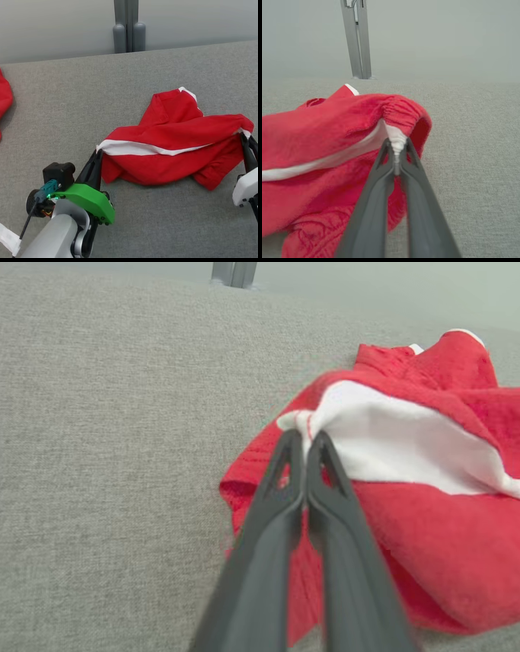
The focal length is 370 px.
Compare the depth of point (147,451) and point (100,594); which is closer to the camera?
Answer: Of point (147,451) and point (100,594), nearest the camera position is point (100,594).
Which is nearer to the camera, would you say: the garment at (492,479) or point (108,374)?
Answer: Comparing the garment at (492,479) with point (108,374), the nearer to the camera is the garment at (492,479).
Point (203,544) is how far from the camera?
Answer: Point (203,544) sits 6.7 inches from the camera.
Tell me how far into the scene point (488,585) sits, measured from the camera.
Answer: Along the camera's viewing axis, point (488,585) is 5.3 inches out.
